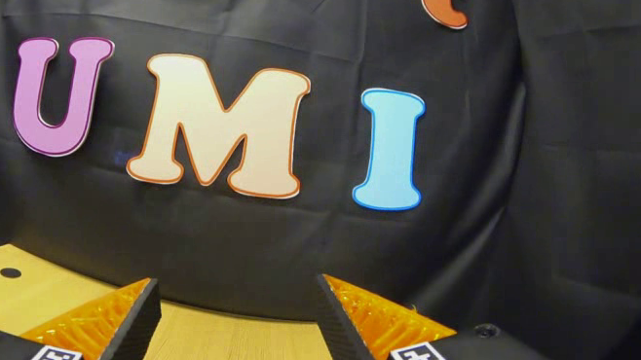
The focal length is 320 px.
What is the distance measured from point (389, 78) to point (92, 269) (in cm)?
90.8

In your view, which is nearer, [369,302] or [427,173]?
[369,302]

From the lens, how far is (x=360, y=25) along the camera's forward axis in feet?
2.346

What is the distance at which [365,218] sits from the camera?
28.35 inches

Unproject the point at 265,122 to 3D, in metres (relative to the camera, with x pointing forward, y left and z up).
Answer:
(0.646, 0.115, 0.140)

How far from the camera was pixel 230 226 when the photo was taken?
24.99 inches

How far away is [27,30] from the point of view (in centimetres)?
43.3

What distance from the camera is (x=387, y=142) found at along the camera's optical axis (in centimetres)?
73.0

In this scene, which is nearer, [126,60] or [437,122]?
[126,60]

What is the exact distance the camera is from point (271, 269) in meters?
0.672

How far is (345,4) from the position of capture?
70.2cm

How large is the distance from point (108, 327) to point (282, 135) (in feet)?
1.958

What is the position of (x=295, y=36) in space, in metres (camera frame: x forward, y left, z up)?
(0.665, 0.043, 0.382)

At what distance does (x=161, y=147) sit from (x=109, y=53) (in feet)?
0.880

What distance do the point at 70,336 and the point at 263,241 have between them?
592 millimetres

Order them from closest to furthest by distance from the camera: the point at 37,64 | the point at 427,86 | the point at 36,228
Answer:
the point at 37,64 < the point at 36,228 < the point at 427,86

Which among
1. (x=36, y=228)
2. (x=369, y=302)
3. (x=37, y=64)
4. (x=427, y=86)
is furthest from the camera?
(x=427, y=86)

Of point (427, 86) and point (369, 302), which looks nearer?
point (369, 302)

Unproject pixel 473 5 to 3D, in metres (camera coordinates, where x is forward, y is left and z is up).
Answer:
(0.810, -0.575, 0.620)

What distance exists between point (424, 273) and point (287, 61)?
0.726m

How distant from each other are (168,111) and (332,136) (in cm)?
36.7

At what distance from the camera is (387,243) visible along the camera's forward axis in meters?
0.740

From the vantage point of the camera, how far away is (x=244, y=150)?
0.636 m
